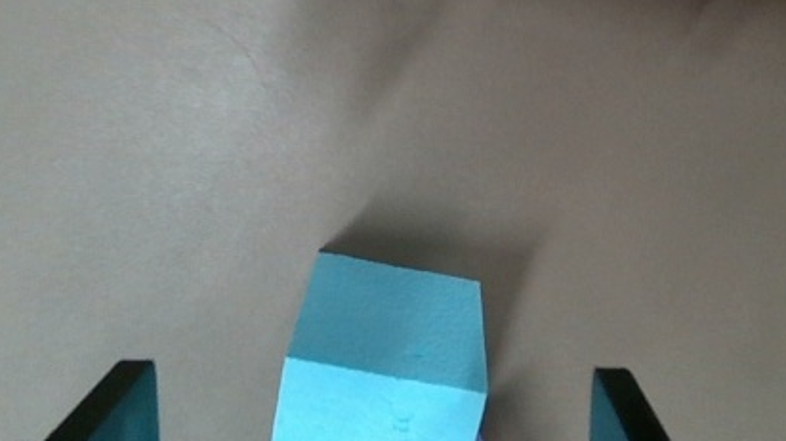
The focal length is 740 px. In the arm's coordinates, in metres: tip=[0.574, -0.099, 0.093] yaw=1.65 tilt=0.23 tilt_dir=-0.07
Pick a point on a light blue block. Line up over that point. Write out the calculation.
Light blue block: at (384, 380)
Where the gripper would land: (400, 219)
Offset right in the image ≈ -0.002 m
Offset up in the image ≈ -0.022 m
Image right, in the arm's axes = (cos(yaw), sin(yaw)) = (cos(1.65), sin(1.65)) = (-0.079, 0.997)
Image up, in the arm's axes = (-sin(yaw), cos(yaw)) = (-0.997, -0.079)
Move = offset right * image right + offset up * image up = -0.002 * (-0.079, 0.997) + (-0.022) * (-0.997, -0.079) = (0.022, 0.000) m
Goal = tip + move = (0.574, -0.099) + (0.022, 0.000) = (0.596, -0.099) m
Length of the move = sqrt(0.022^2 + 0.000^2) = 0.022 m
Already lined up (within 0.02 m)? 0.022 >= 0.02, so no
